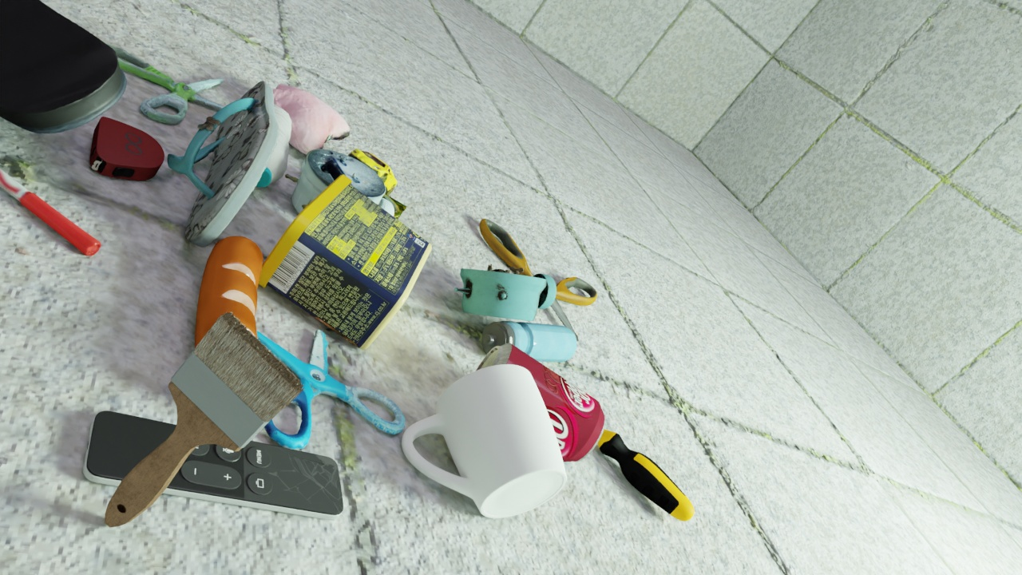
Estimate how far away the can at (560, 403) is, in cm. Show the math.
Edge pixels: (495, 346), (590, 450)
Real span parallel to the image plane ≈ 12.3 cm
Apparent span = √((590 − 495)² + (450 − 346)²) = 141 px
Focal length ≈ 730 px
Depth = focal length × real span / apparent span = 730 × 12.3 / 141 = 63.7 cm
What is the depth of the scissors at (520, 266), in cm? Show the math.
Edge pixels: (478, 226), (594, 302)
Real span parallel to the image plane ≈ 17.7 cm
Apparent span = √((594 − 478)² + (302 − 226)²) = 139 px
Depth = focal length × real span / apparent span = 730 × 17.7 / 139 = 93.0 cm
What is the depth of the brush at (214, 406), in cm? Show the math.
Edge pixels: (273, 354), (105, 522)
Real span parallel to the image plane ≈ 10.8 cm
Apparent span = √((273 − 105)² + (522 − 354)²) = 238 px
Depth = focal length × real span / apparent span = 730 × 10.8 / 238 = 33.1 cm
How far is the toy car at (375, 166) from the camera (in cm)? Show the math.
Edge pixels: (354, 149), (392, 190)
Real span parallel to the image plane ≈ 6.4 cm
Apparent span = √((392 − 354)² + (190 − 149)²) = 56 px
Depth = focal length × real span / apparent span = 730 × 6.4 / 56 = 83.4 cm
